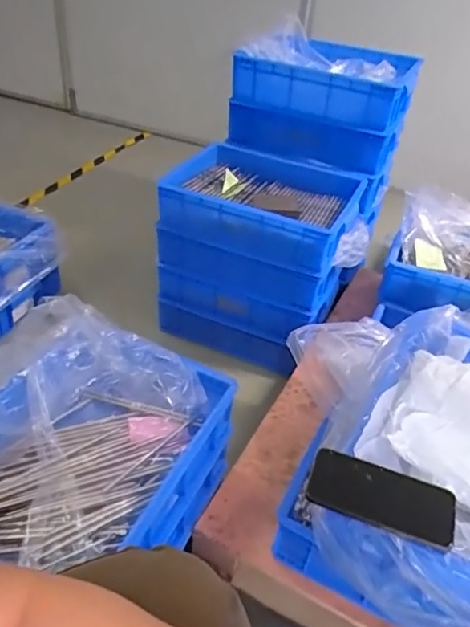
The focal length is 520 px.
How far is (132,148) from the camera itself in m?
2.095

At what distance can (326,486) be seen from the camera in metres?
0.595

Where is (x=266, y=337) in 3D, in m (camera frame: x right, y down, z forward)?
(0.076, 0.057, 1.241)

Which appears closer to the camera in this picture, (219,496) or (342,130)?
(219,496)

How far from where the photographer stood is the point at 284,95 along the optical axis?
1156 millimetres

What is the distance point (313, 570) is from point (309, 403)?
35.3 centimetres

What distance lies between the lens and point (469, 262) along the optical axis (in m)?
1.145

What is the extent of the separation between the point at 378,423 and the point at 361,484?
0.338ft

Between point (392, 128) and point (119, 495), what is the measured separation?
94.5 centimetres

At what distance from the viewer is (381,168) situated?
122.1 centimetres

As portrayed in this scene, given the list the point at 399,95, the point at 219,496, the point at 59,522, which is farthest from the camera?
the point at 399,95

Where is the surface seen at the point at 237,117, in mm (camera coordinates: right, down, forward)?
(7, -464, 1232)

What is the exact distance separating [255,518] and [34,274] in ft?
2.668

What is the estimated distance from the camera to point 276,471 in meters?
0.929

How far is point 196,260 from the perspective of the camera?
121.2cm

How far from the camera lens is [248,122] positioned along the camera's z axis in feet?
4.048

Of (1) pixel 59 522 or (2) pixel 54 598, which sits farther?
(1) pixel 59 522

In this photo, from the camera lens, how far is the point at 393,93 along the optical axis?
1.093m

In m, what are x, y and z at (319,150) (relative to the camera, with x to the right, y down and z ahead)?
(0.201, -0.387, 1.237)

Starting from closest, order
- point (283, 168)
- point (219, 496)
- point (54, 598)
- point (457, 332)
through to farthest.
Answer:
point (54, 598) → point (457, 332) → point (219, 496) → point (283, 168)

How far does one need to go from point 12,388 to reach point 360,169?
887mm

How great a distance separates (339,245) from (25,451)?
2.391 feet
